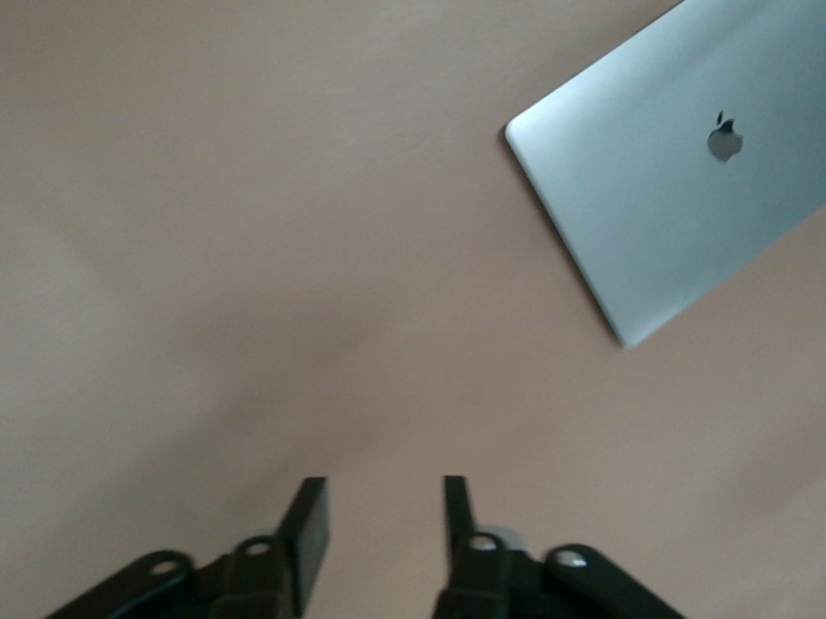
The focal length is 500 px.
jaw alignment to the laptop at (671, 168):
Right: 8.2 inches, then up: 6.1 inches
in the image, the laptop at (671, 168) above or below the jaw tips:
Above
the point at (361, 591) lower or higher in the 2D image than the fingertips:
Lower
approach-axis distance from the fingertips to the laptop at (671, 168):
9.3 inches
